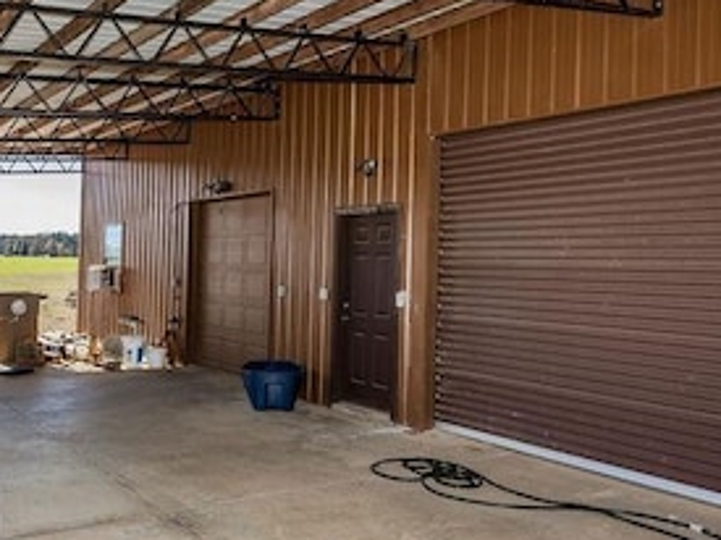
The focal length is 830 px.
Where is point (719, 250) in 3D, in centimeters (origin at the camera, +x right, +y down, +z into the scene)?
(234, -14, 580)

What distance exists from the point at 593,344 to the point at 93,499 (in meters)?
3.85

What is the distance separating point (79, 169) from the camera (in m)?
17.4

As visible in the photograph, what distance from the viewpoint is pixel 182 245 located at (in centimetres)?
1253

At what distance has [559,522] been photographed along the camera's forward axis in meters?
5.18

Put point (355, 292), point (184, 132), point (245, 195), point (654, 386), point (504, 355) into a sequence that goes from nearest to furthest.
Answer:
1. point (654, 386)
2. point (504, 355)
3. point (355, 292)
4. point (245, 195)
5. point (184, 132)

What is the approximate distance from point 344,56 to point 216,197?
3.43 m

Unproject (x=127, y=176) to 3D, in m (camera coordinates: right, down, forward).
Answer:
(-4.30, -1.71, 14.70)

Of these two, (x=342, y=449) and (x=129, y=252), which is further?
(x=129, y=252)

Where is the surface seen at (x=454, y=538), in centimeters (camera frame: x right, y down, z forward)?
(50, 150, 476)

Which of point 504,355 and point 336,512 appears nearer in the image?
point 336,512

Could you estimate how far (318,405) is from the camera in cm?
913

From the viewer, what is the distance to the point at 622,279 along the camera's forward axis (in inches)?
251

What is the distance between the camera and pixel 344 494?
5.57 metres

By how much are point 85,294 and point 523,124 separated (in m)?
11.7

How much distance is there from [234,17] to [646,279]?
13.7 feet

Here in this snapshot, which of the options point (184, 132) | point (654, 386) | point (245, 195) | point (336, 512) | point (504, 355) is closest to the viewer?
point (336, 512)

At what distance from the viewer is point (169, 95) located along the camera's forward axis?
38.2 feet

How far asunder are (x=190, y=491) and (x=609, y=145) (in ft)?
13.0

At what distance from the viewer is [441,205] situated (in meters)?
7.89

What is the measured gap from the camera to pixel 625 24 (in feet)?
20.2

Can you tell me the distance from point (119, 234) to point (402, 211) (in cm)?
829

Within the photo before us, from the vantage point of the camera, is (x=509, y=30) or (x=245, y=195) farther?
(x=245, y=195)
